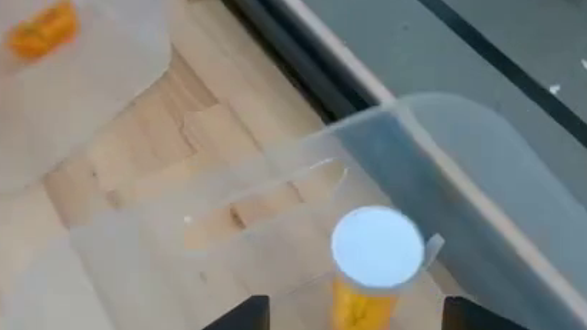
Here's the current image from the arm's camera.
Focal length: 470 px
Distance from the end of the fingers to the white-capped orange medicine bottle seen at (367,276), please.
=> About 0.5 inches
